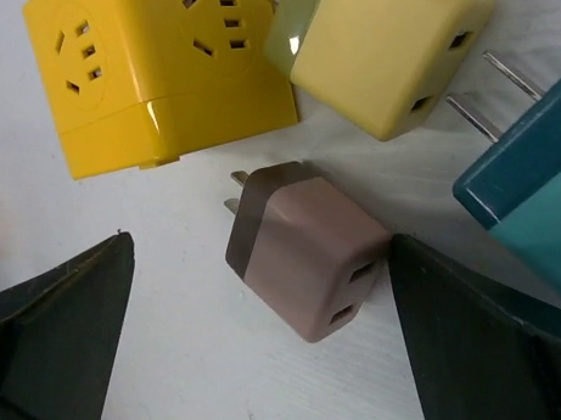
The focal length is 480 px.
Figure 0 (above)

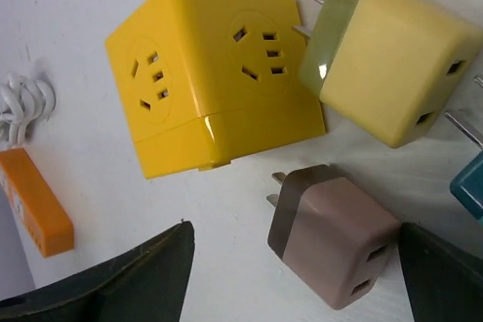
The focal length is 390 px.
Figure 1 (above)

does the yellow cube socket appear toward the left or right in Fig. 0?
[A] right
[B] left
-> A
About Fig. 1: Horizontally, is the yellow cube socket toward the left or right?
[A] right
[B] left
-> A
